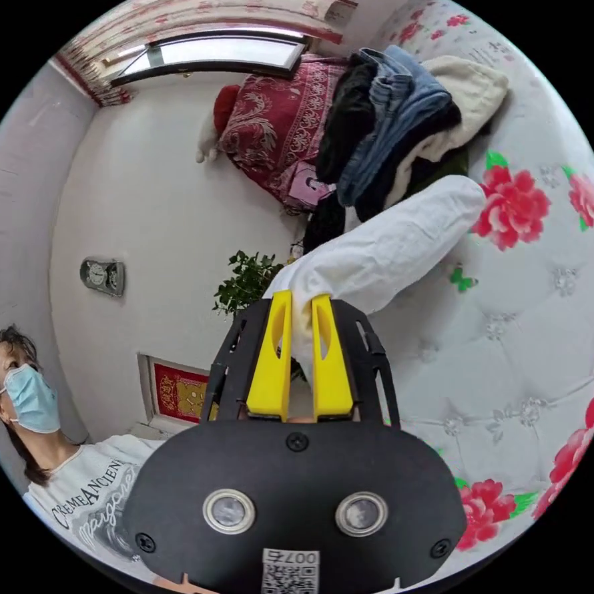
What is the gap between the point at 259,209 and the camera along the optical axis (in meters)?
1.263

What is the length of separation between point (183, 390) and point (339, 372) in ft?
6.868

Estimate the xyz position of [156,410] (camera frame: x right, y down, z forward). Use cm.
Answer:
(-156.0, 128.8, 150.7)

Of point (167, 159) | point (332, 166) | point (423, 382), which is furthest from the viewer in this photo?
point (167, 159)

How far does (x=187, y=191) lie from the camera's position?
1117 millimetres

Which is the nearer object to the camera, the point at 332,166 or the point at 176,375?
the point at 332,166

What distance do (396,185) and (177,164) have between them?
152.7 cm

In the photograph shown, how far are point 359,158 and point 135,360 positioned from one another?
7.010 ft

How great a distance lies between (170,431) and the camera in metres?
1.393

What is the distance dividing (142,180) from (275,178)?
1116 millimetres

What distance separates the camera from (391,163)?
284 mm

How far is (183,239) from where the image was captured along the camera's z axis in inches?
47.36

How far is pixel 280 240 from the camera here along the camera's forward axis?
1340mm

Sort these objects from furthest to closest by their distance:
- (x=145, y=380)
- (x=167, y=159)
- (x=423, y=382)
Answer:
(x=145, y=380) → (x=167, y=159) → (x=423, y=382)

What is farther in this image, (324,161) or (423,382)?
(324,161)

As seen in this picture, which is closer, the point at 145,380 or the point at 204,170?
the point at 204,170

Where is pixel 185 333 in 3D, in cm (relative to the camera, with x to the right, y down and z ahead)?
(-91.6, 30.1, 136.1)

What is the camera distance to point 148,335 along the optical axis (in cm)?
130.2

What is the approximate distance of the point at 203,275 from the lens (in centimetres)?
129.2

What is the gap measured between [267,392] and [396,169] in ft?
1.407

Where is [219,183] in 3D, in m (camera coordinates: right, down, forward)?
(-0.555, -0.832, 1.152)

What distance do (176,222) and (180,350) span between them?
105.2cm

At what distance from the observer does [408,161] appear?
270 millimetres
